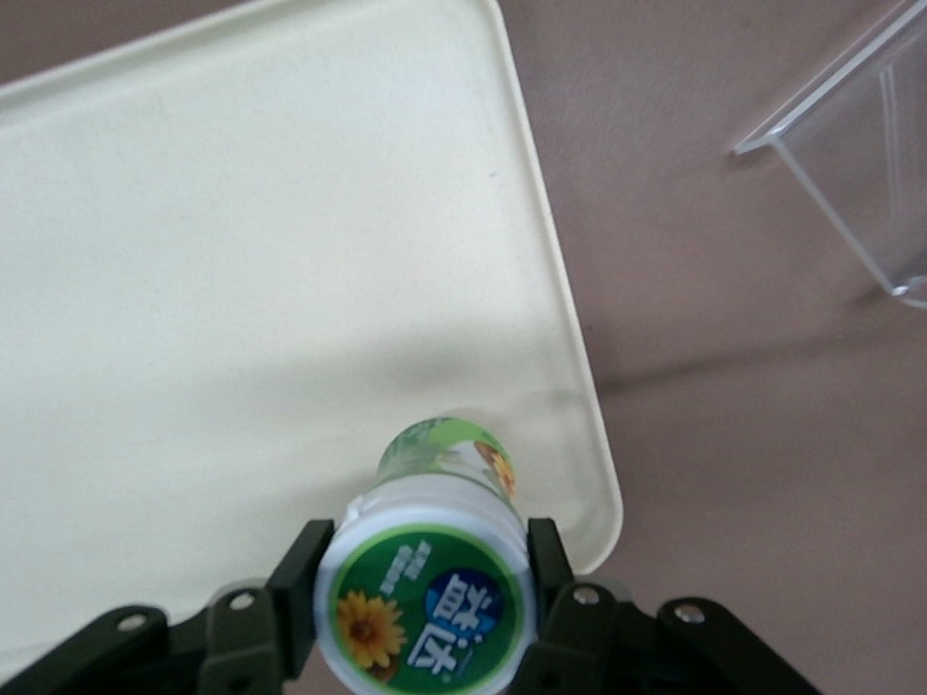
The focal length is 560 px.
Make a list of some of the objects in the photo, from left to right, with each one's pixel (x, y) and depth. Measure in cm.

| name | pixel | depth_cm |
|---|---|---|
| white tray | [245, 249] | 24.3 |
| clear plastic container | [855, 138] | 22.0 |

